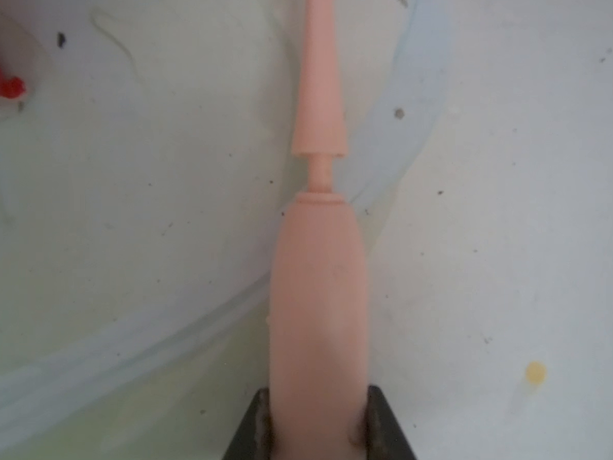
<question>Where along the depth axis is the spot at <149, 295>, counting from the camera? Reply in plain English.</question>
<answer>It's roughly 100 millimeters from the lens.</answer>
<question>Any idea how far the spot at <586, 137> is from the spot at <149, 295>? Reply in plain English.</question>
<answer>Close to 129 millimeters.</answer>
<question>How far off is the spot at <501, 245> from whoever took this picture? Reply in plain English.</question>
<answer>The spot at <501, 245> sits about 96 millimeters away.</answer>
<question>how far away is the spot at <381, 101> from the camera in this shot
Reply in plain English.</question>
<answer>Depth: 92 millimeters.</answer>
<question>Length of the straight line joining the spot at <381, 101> and the spot at <501, 245>? Reply in plain English.</question>
<answer>Roughly 51 millimeters in a straight line.</answer>
<question>Kindly provide the distance between the spot at <361, 423> and the spot at <226, 14>. Reply in plain English.</question>
<answer>approx 102 millimeters</answer>
<question>Estimate the distance from the camera to the spot at <586, 137>. Reply in plain English.</question>
<answer>About 92 millimeters from the camera.</answer>
<question>How far does the camera sit from the spot at <361, 423>? Reply in plain English.</question>
<answer>Roughly 83 millimeters.</answer>
